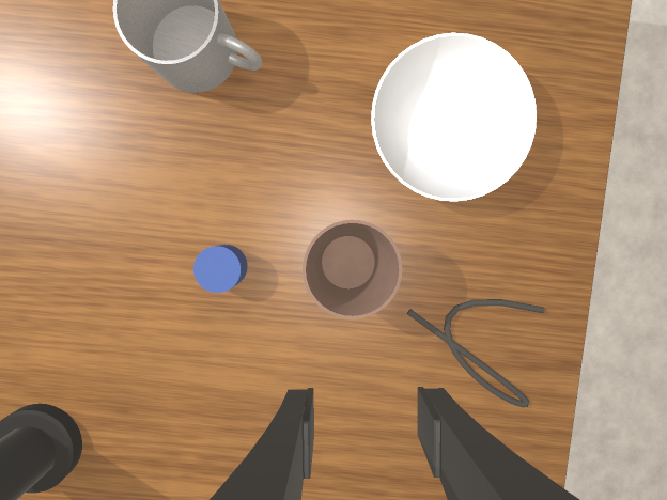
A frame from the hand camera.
At what distance from the camera does the mug at (182,34) appear (millimeters)? Tell me briefly.
Answer:
Close to 449 mm.
Distance of the spot at pixel (72,89) from the lens (millimeters)? Answer in a sentence.
Answer:
The camera is 454 mm from the spot at pixel (72,89).
What distance is the cylinder at (220,268) from the camera at (millimeters)? Tell me briefly.
Answer:
About 430 mm.
depth of the bowl at (453,116)
Give it in millimeters. Tell me briefly.
Answer:
458 mm or so.
Determine the distance from the bowl at (453,116) to the mug at (182,34). Give it in millimeters. Tell me briefly.
Answer:
Best guess: 295 mm.
Give an estimate of the distance between the cylinder at (220,268) and the spot at pixel (247,118). Give it in millimeters. Tell me briefly.
Answer:
Best guess: 162 mm.
Can you measure the spot at pixel (27,185) to the cup at (352,269) (millimeters)? Tell me briefly.
Answer:
355 mm
